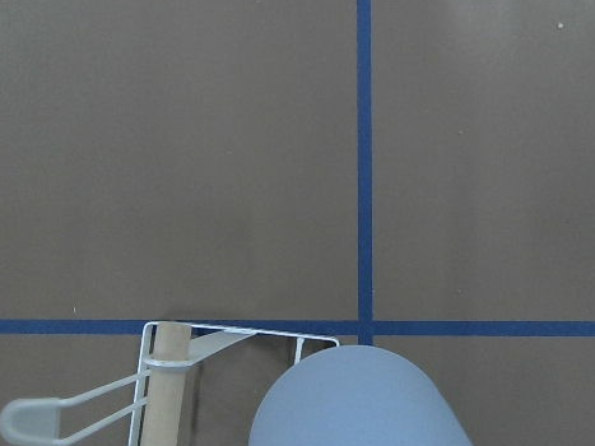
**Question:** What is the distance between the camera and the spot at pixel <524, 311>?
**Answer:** Roughly 39.1cm.

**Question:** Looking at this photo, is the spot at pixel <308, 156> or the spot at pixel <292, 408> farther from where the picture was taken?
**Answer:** The spot at pixel <308, 156>.

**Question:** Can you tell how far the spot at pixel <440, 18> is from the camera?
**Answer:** Roughly 42.0cm.

